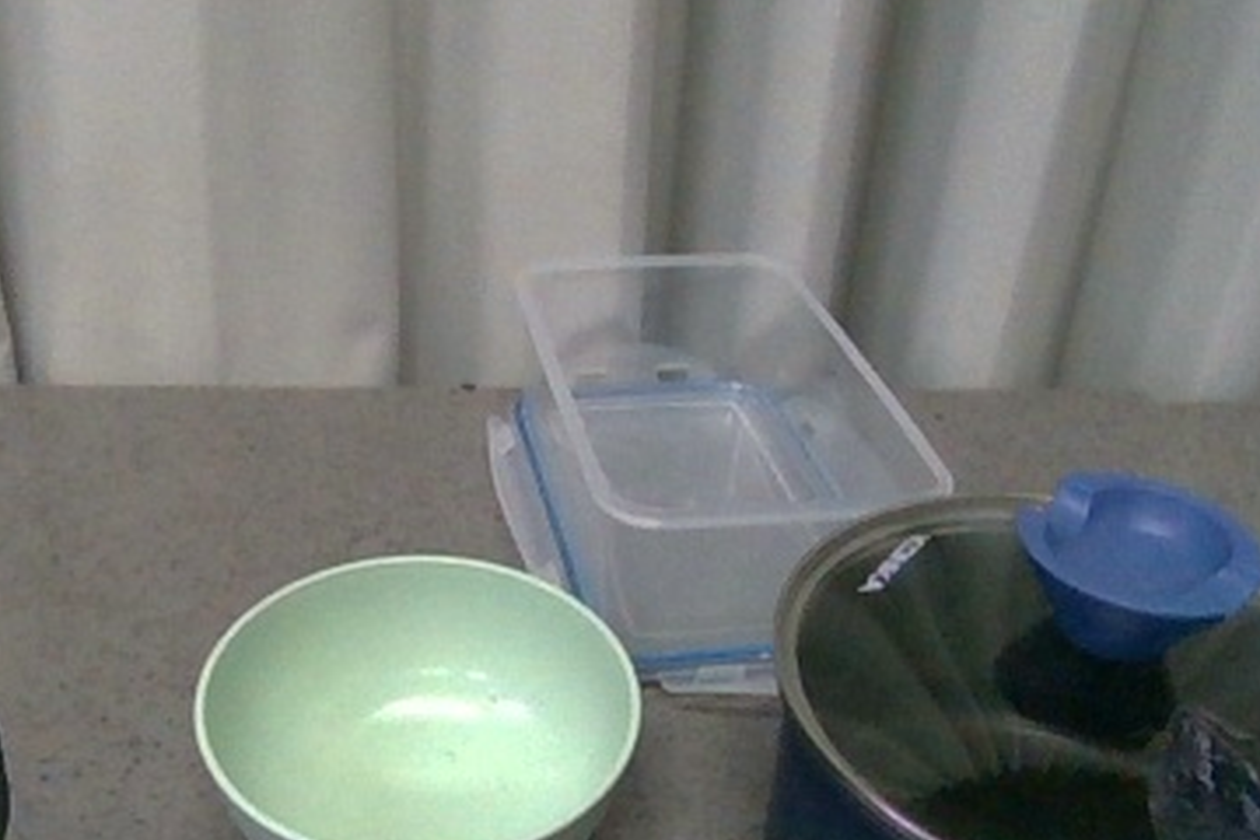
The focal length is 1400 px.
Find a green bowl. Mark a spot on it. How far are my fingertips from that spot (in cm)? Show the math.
Where the fingertips would meet: pixel (548, 742), depth ≈ 10.0 cm
Green bowl: pixel (418, 726), depth ≈ 48.4 cm
Ahead = object depth − fingertip depth = 48.4 − 10.0 = 38.4 cm
Right of the fingertips ≈ -1.5 cm
Down from the fingertips ≈ 8.0 cm
Distance = √(ahead² + right² + down²) = √(38.4² + (-1.5)² + 8.0²) = 39.3 cm
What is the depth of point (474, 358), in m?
0.724
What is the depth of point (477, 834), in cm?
45.0
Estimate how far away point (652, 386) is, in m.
0.703
